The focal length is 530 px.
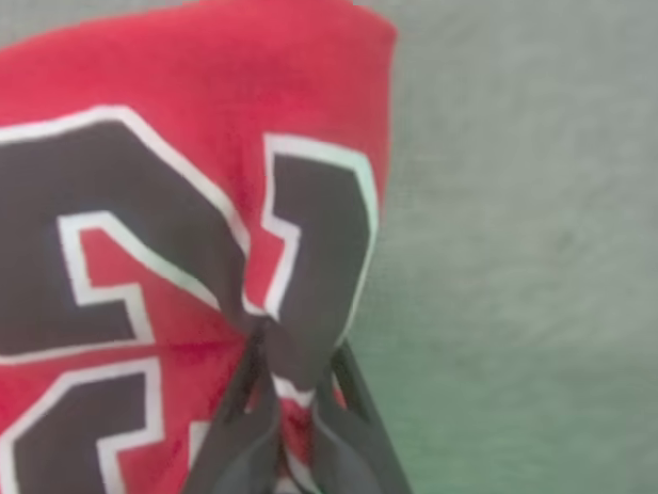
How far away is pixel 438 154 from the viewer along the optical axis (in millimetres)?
151

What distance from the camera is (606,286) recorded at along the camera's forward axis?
14.4cm

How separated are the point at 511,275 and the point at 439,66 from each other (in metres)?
0.064

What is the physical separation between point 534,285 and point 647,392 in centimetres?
3.8

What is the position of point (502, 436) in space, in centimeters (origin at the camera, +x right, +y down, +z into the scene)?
(4.4, 4.8, 13.7)

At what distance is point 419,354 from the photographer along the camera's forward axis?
5.48 inches

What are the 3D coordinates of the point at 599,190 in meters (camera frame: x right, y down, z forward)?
(0.074, -0.016, 0.151)

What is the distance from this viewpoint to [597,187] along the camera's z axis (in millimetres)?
151

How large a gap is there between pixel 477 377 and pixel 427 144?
6.5 centimetres

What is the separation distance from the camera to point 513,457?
137mm

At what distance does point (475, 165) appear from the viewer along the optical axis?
15.1 centimetres

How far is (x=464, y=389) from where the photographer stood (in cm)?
13.8

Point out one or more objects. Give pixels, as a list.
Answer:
- dark white-edged numerals (70, 233)

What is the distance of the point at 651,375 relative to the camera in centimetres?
14.0
